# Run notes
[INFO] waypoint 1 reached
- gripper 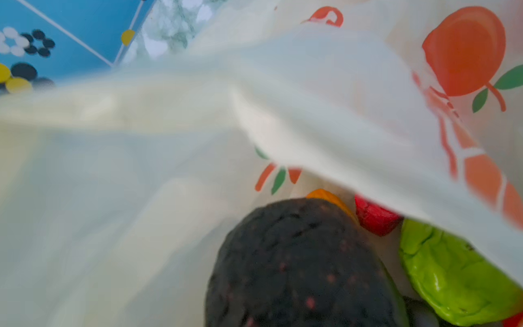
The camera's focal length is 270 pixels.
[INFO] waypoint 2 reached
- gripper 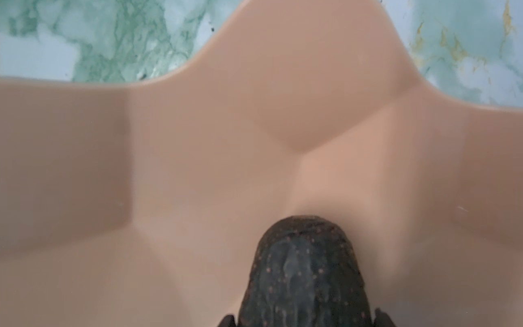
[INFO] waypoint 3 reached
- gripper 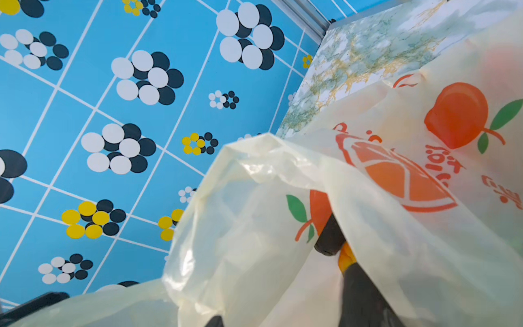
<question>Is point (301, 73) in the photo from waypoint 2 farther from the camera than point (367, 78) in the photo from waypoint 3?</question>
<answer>No</answer>
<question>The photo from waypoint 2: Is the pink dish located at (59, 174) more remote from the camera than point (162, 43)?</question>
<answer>No</answer>
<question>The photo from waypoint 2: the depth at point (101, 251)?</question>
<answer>10.5 centimetres</answer>
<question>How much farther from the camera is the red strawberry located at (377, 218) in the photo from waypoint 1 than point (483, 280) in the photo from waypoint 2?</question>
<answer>7.3 centimetres</answer>
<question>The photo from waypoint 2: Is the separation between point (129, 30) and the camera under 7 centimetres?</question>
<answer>No</answer>
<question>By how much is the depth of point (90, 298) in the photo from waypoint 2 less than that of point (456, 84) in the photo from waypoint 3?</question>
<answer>7.9 centimetres</answer>
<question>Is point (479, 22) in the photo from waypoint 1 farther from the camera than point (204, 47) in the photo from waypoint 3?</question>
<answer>No</answer>
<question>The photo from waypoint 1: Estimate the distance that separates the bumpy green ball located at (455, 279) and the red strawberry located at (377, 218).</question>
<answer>5.3 centimetres</answer>
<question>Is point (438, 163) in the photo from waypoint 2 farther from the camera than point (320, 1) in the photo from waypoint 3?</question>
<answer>No</answer>
